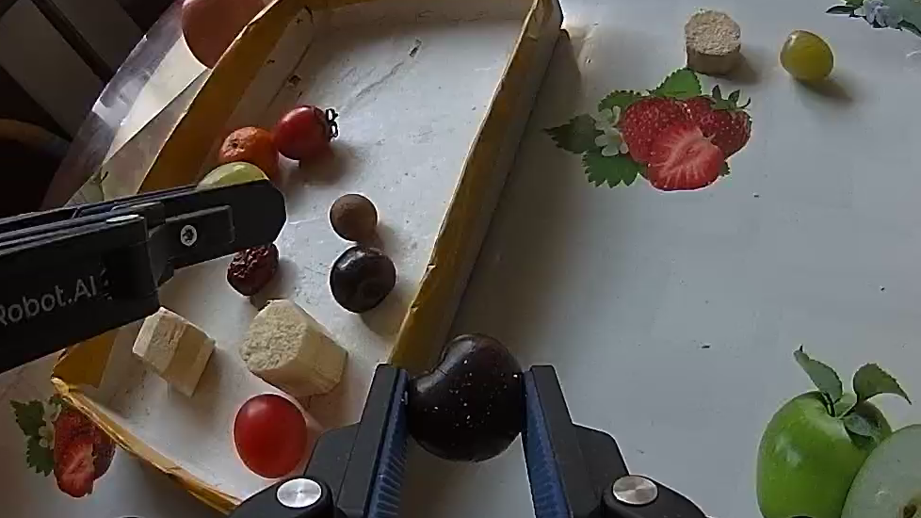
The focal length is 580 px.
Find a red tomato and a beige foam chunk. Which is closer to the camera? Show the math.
Red tomato: pixel (306, 131), depth ≈ 29.9 cm
Beige foam chunk: pixel (291, 351), depth ≈ 20.7 cm
Compare the depths: 20.7 < 29.9
Closer: beige foam chunk
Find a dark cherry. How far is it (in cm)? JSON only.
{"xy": [469, 402], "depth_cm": 11.1}
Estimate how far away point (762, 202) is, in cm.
21.4
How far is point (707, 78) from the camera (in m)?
0.26
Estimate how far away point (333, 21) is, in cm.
36.9
